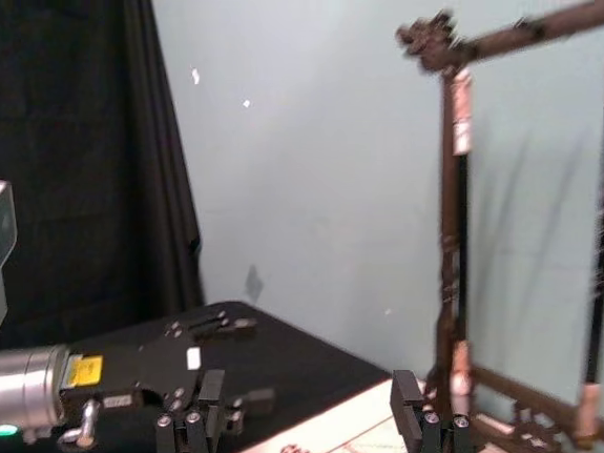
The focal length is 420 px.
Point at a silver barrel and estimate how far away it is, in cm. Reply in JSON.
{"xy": [8, 388], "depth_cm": 27.6}
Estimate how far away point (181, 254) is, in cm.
95.1
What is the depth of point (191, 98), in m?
0.866
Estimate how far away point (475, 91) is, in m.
0.382
